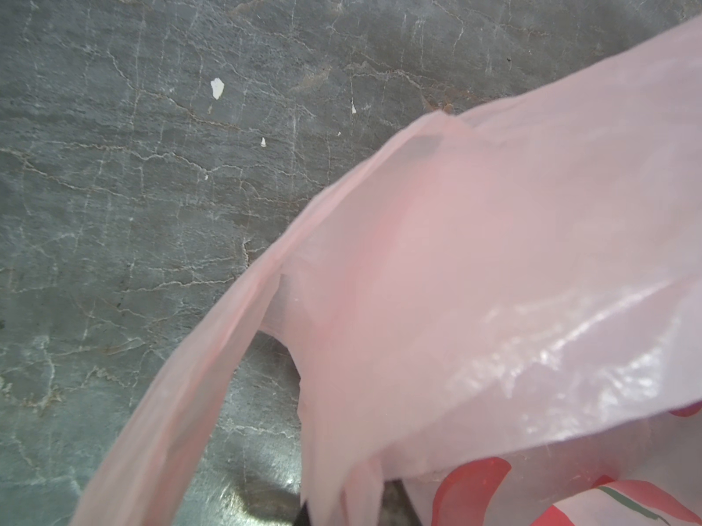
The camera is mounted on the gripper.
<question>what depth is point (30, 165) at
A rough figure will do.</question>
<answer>It's 131 millimeters away.</answer>
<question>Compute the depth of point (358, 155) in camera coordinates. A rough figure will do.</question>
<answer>Looks like 162 millimeters.</answer>
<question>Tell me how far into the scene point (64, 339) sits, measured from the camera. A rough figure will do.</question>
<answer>Roughly 128 millimeters.</answer>
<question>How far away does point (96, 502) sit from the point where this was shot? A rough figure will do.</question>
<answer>The depth is 118 millimeters.</answer>
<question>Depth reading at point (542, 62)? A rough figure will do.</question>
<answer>196 millimeters, roughly.</answer>
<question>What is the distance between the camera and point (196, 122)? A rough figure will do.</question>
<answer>I'd say 146 millimeters.</answer>
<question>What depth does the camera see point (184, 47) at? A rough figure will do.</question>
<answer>Its depth is about 148 millimeters.</answer>
